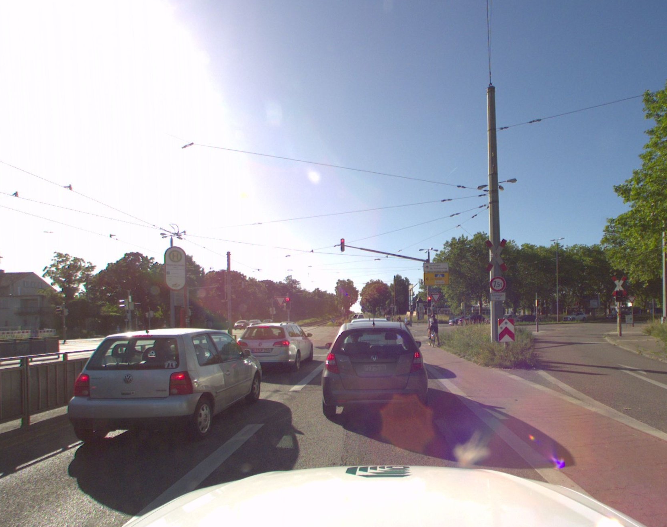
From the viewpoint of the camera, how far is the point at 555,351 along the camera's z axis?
51.6 ft

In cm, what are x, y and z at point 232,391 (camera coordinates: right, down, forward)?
(-156, 197, 607)

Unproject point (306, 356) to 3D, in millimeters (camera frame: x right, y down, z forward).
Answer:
(-864, 3167, 13272)

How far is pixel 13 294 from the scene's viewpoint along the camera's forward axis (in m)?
83.1

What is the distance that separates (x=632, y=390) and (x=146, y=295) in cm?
7029

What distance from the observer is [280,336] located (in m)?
11.2

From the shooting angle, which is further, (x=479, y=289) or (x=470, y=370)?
(x=479, y=289)

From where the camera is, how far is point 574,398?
261 inches

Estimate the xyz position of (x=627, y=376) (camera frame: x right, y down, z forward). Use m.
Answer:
(7.55, 2.81, 9.00)

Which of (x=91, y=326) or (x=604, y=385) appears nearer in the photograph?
(x=604, y=385)

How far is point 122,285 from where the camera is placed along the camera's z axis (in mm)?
66058

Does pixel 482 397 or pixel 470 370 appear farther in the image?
pixel 470 370

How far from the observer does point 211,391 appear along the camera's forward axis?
538 centimetres

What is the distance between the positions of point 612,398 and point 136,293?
72.3 meters

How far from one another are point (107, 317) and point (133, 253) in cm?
1463

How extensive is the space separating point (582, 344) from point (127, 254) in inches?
2736

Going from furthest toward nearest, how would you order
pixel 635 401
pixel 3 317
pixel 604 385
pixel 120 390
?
pixel 3 317 > pixel 604 385 > pixel 635 401 > pixel 120 390

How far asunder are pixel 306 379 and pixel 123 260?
225 ft

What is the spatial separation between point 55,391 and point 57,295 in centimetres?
7597

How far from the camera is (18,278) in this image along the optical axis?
85488 mm

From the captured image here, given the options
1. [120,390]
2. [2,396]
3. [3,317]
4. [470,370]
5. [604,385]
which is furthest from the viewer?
[3,317]

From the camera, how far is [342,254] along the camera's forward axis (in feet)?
76.6

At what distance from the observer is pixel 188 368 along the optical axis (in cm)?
498
